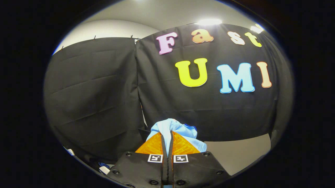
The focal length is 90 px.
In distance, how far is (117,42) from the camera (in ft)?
2.529

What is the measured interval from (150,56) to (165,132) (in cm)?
101.7

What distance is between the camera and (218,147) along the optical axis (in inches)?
14.31

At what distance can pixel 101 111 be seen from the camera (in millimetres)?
642

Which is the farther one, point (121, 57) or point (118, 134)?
point (121, 57)

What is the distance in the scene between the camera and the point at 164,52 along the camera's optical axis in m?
0.877

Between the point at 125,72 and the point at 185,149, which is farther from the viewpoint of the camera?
the point at 125,72

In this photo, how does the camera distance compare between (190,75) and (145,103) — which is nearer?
(190,75)

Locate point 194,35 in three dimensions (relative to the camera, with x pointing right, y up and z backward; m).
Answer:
(0.289, 0.738, -0.693)

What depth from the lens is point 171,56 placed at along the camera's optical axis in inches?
34.02

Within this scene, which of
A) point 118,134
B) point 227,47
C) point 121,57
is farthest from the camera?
point 121,57

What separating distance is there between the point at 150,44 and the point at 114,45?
479 millimetres

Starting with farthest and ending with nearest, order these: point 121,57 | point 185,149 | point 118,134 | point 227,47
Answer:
point 121,57, point 118,134, point 227,47, point 185,149

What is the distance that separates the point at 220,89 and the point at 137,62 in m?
1.020

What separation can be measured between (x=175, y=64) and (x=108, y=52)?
31.49 inches

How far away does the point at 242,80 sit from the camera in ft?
1.863

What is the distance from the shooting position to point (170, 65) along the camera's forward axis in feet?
2.911

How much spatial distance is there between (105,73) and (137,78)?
1.312 ft

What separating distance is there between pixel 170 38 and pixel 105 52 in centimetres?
77.3

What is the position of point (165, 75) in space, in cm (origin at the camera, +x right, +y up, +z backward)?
(-2.6, 23.3, -91.7)

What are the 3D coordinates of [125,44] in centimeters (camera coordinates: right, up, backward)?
(-57.2, 77.5, -86.0)

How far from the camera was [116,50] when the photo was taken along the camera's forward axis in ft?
2.562

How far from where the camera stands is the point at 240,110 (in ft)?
1.987
